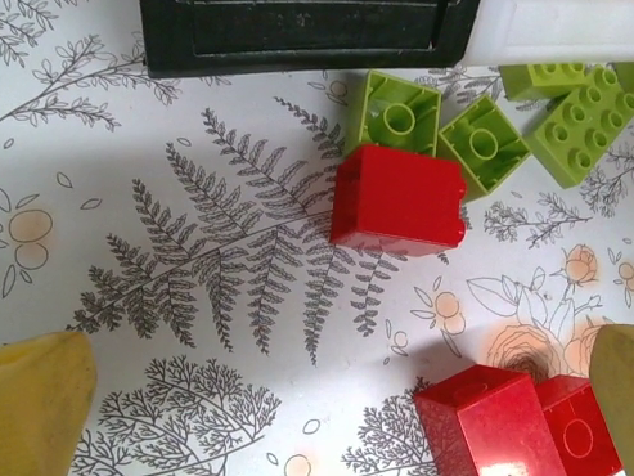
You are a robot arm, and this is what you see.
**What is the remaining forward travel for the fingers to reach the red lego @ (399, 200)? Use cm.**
About 8.2 cm.

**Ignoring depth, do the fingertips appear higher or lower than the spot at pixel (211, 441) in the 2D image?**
Higher.

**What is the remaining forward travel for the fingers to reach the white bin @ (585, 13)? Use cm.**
About 15.1 cm.

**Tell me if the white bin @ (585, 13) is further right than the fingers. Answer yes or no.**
Yes.

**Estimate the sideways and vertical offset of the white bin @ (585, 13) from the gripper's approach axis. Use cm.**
Right: 10.6 cm, up: 3.9 cm.

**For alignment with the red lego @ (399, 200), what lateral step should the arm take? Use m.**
Right: 0.021 m.

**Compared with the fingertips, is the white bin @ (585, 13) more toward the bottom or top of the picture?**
Top.

